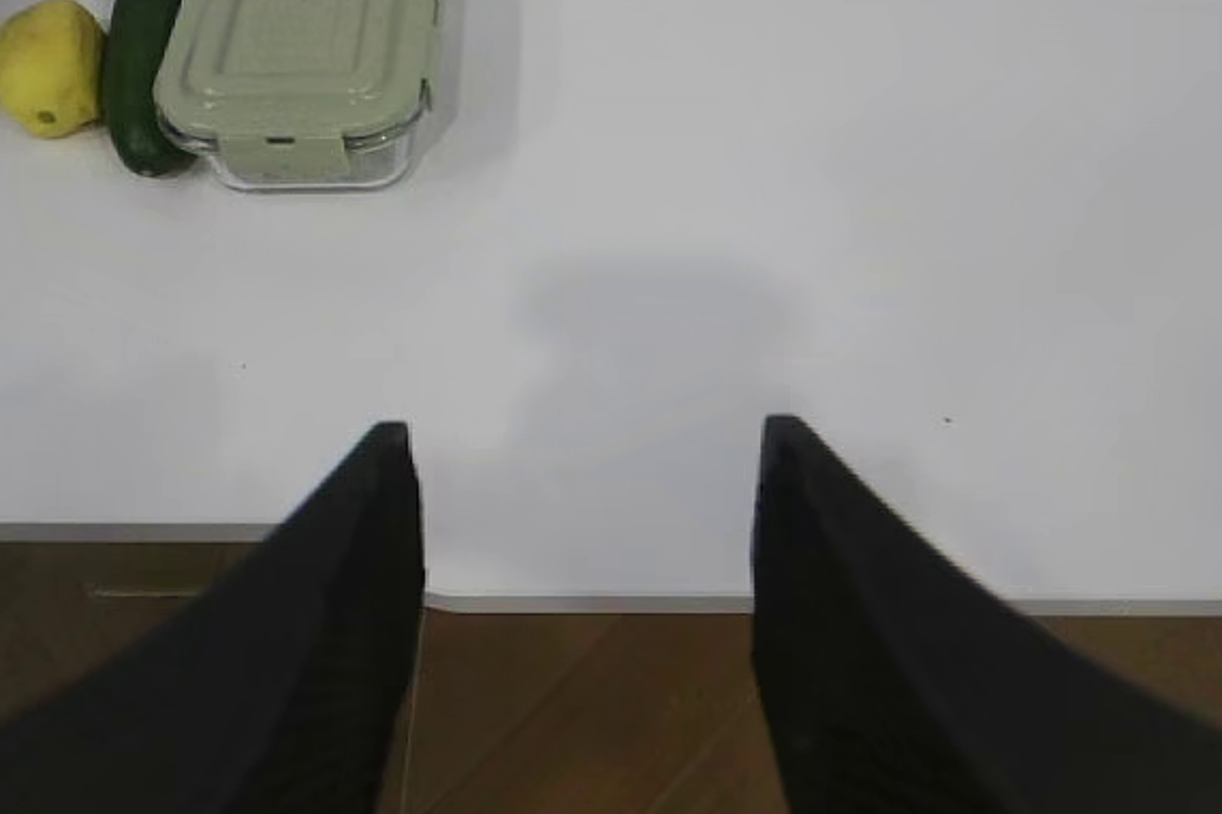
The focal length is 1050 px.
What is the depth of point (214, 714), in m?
0.066
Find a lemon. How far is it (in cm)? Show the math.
Position in the image: (48, 69)
Edge pixels: (43, 3), (43, 137)
Size in the image = 137 - 3 = 134 px
Real size ~ 5.7 cm
Depth = focal length * real size / size in the image = 1050 * 5.7 / 134 = 44.7 cm
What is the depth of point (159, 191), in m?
0.435
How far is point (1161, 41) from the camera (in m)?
0.477
